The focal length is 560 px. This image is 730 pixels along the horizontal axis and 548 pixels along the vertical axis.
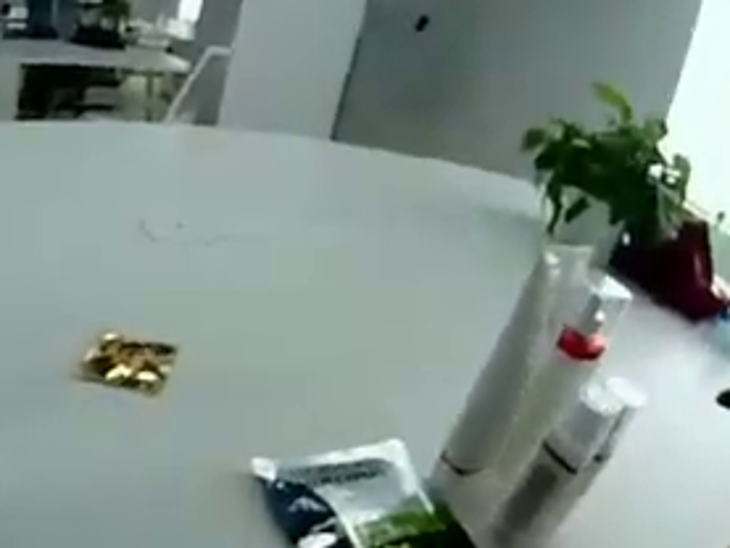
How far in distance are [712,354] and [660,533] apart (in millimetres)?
621

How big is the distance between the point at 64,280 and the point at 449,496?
0.381 metres

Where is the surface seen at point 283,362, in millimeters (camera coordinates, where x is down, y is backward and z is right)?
(71, -443, -66)

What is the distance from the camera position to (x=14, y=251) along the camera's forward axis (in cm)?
48.3

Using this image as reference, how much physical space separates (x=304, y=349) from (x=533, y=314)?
0.234 m

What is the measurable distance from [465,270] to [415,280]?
0.123 m

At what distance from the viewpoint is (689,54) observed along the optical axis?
2175mm

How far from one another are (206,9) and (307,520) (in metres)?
3.193

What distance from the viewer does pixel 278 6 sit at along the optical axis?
2.721 meters

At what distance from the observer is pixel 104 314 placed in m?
0.430

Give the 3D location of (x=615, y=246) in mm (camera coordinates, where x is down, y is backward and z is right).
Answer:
(-76, -1127, 543)

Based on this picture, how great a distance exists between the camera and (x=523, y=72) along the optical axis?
9.435 ft

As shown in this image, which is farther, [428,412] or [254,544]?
[428,412]

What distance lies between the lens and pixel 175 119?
1.797m

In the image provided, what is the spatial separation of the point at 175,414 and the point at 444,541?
19.6cm

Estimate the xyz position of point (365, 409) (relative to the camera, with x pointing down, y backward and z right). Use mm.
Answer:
(103, -418, 1)

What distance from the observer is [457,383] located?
493 mm

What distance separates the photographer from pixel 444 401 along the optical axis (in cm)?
46.0

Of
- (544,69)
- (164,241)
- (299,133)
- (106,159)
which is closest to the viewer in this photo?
(164,241)

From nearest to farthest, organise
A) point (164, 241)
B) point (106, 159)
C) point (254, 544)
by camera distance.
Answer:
point (254, 544)
point (164, 241)
point (106, 159)

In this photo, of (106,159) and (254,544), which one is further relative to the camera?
(106,159)

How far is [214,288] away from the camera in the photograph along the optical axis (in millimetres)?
524
